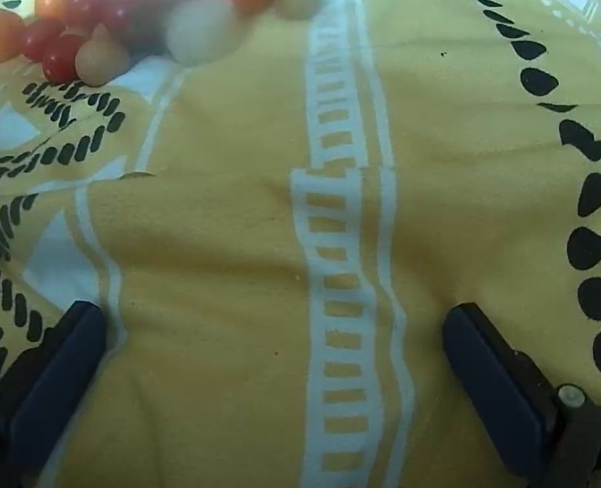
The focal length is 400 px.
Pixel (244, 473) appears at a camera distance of 3 in.
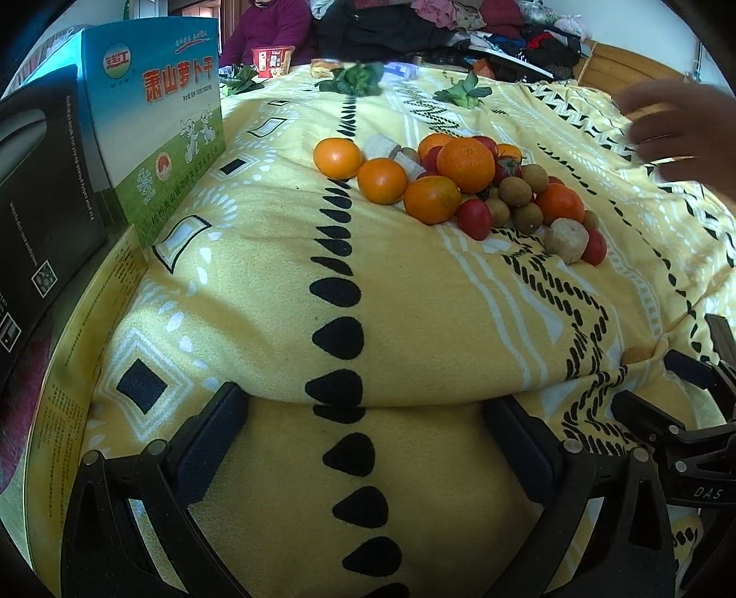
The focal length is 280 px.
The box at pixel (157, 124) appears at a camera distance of 5 in.
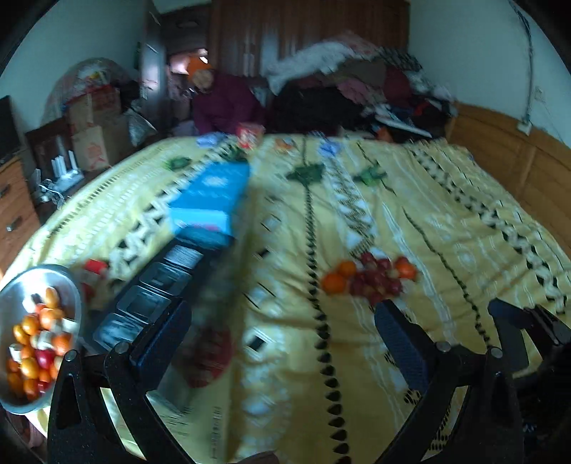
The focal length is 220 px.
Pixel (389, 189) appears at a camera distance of 27 in.
